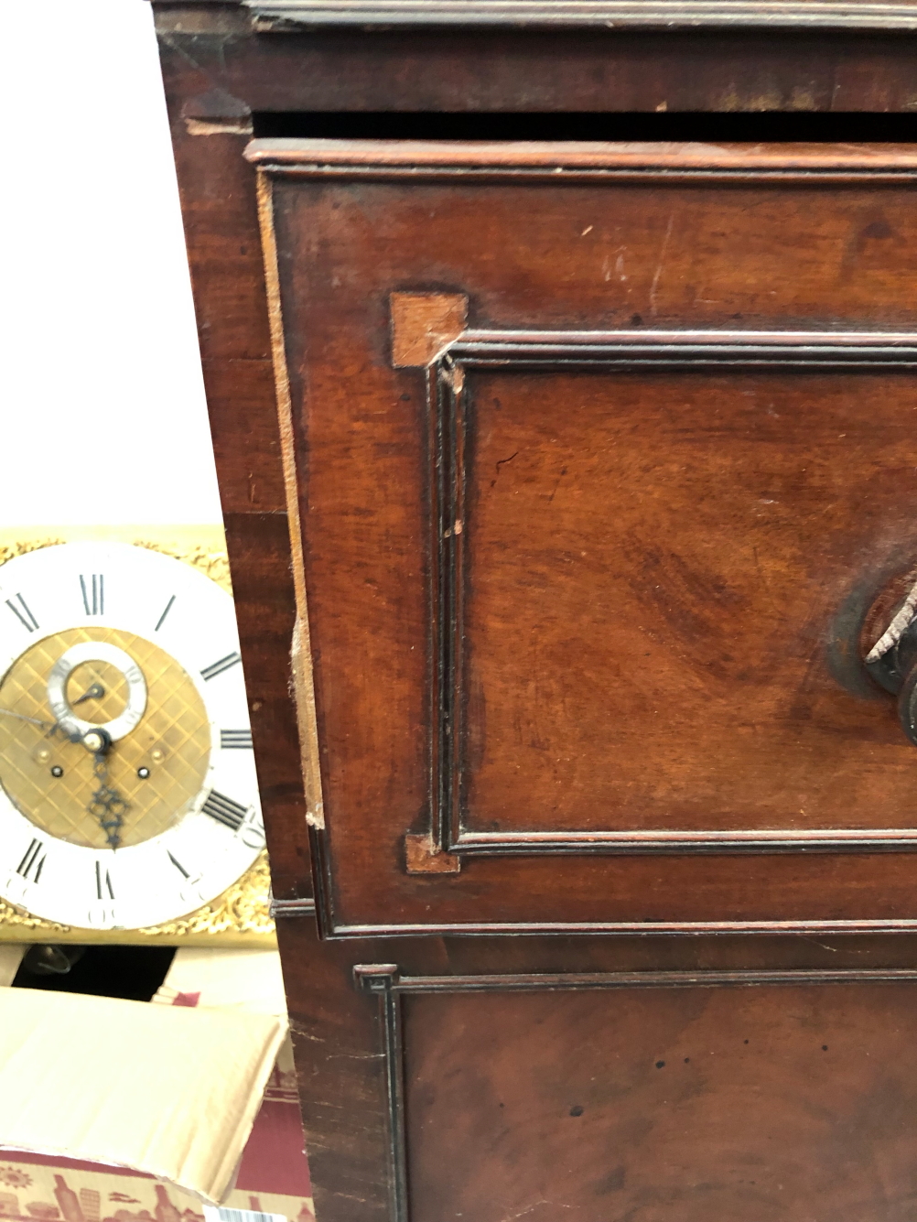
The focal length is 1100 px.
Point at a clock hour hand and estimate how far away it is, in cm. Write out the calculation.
Location: (105, 794)
Edge pixels: (94, 729), (115, 847)
Span in pixels = sqrt((115 - 94)**2 + (847 - 729)**2) = 120 px
True span ~ 8.5 cm
Distance from the camera = focal length * true span / span in pixels = 1100 * 8.5 / 120 = 77.9 cm
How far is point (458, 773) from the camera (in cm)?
44.6
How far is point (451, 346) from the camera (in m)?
0.37
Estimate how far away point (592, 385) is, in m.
0.38
